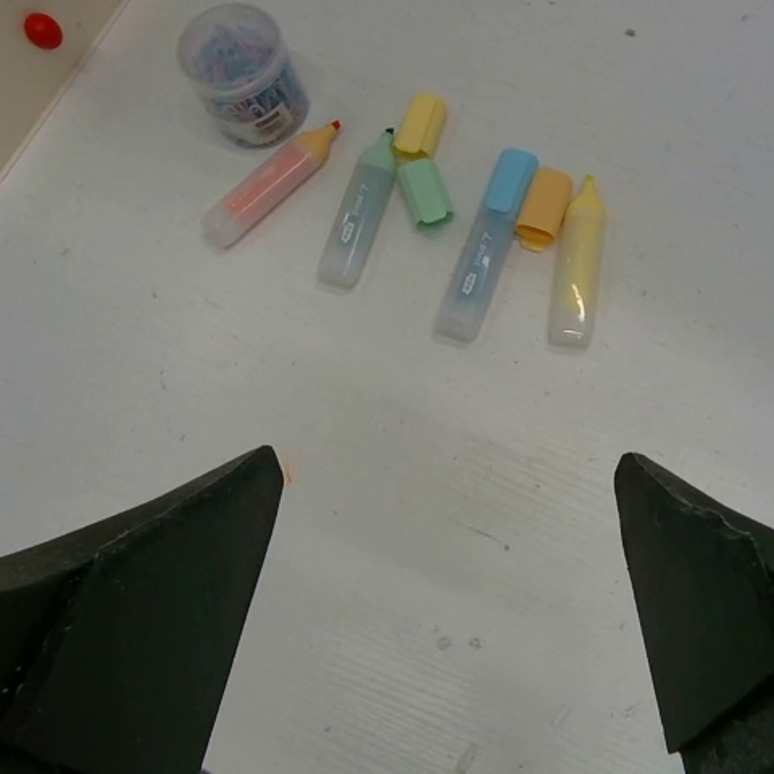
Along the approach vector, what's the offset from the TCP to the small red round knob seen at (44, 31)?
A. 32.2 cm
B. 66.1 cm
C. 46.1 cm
A.
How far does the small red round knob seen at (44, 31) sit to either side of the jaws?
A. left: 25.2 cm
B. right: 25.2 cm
A.
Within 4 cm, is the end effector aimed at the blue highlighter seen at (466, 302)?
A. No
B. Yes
A.
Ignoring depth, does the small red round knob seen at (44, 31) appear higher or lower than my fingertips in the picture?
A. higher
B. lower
A.
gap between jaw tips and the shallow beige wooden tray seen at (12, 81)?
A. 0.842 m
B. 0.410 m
B.
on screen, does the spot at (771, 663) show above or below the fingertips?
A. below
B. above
A.
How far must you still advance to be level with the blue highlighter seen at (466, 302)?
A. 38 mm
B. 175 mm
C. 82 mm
B.
